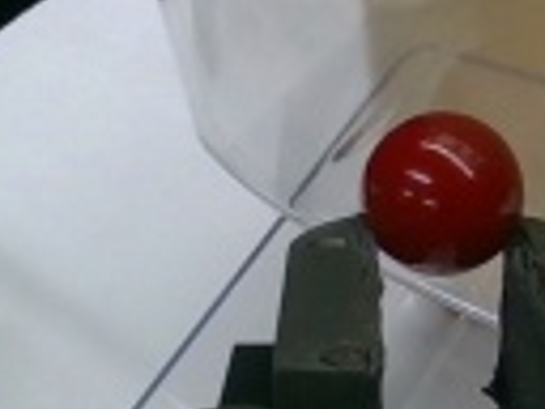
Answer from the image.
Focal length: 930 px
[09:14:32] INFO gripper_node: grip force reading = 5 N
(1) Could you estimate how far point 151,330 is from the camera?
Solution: About 27.0 centimeters from the camera.
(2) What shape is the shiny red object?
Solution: It's round, like a ball.
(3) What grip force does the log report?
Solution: The log reports a grip force of 5 N.
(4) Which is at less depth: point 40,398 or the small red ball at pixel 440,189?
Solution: The small red ball at pixel 440,189 is closest.
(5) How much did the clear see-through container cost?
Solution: I can't tell from the photo what the container cost.
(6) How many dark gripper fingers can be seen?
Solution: Two gripper fingers can be seen.
